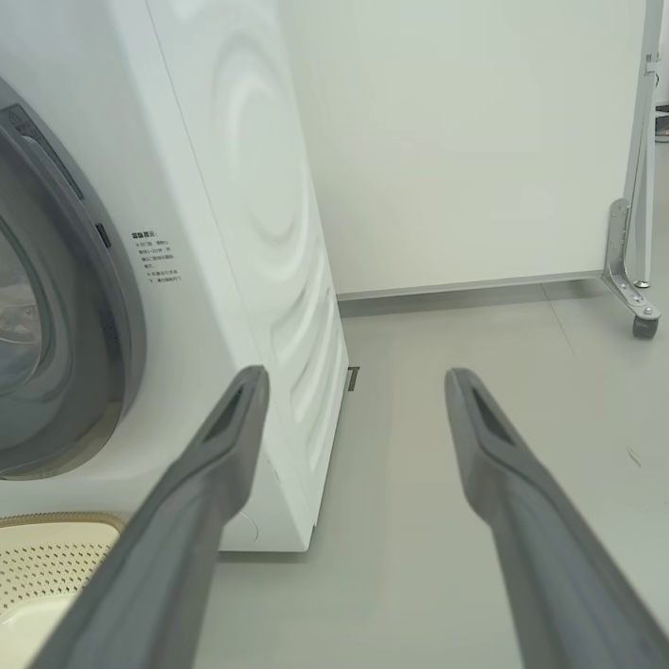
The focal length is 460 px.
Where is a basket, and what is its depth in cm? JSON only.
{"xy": [3, 575], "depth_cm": 56.2}
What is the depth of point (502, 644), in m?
0.466
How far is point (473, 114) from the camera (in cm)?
82.1
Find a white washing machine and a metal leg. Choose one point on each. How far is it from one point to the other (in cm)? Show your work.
White washing machine: at (32, 252), depth ≈ 33.4 cm
Metal leg: at (617, 280), depth ≈ 92.5 cm
Difference in the image plane ≈ 79.2 cm
Depth difference = 92.5 - 33.4 = 59.1 cm
Straight-line distance = √(difference in the image plane² + depth difference²) = √(79.2² + 59.1²) = 98.8 cm
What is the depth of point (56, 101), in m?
0.310
